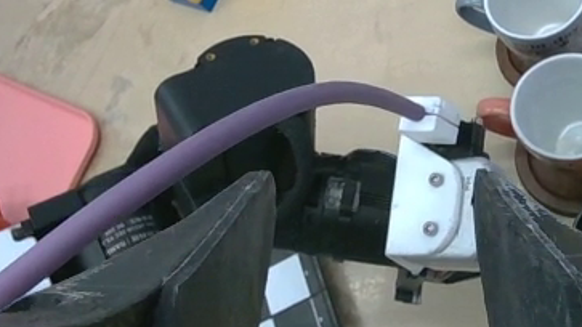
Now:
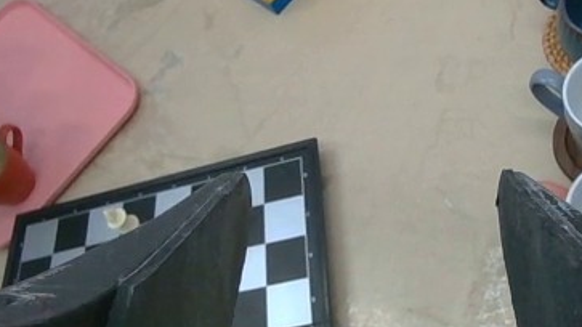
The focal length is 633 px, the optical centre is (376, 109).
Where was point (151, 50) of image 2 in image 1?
[99, 80]
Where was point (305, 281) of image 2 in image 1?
[295, 258]
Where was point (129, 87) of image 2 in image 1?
[86, 122]
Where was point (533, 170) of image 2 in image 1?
[485, 93]
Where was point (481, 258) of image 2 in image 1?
hidden
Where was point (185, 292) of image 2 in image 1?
on the gripper
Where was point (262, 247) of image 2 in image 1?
hidden
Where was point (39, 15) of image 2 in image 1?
out of view
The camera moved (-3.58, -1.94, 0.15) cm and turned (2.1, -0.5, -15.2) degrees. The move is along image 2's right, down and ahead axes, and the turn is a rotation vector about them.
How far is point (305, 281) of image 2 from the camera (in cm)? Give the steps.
Same point in image 1: (295, 258)
Lens distortion: small
Without the rotation = (295, 258) rotated by (-2.1, 0.5, 15.2) degrees = (260, 256)
Disparity in x = 260 − 305 = -45 px
Pixels from centre = 260 − 376 = -116 px
Depth = (focal length × move right − pixels from centre × move ahead) ÷ disparity = (633 × (-3.58) − (-116) × 0.15) ÷ (-45) = (-2266.14 − (-17.4)) ÷ (-45) = -2248.74 ÷ (-45) = 50.0 cm
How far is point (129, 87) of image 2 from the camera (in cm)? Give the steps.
Same point in image 1: (86, 122)
Lens distortion: small
Without the rotation = (86, 122) rotated by (-2.1, 0.5, 15.2) degrees = (96, 69)
Disparity in x = 96 − 129 = -33 px
Pixels from centre = 96 − 376 = -280 px
Depth = (focal length × move right − pixels from centre × move ahead) ÷ disparity = (633 × (-3.58) − (-280) × 0.15) ÷ (-33) = (-2266.14 − (-42)) ÷ (-33) = -2224.14 ÷ (-33) = 67.4 cm
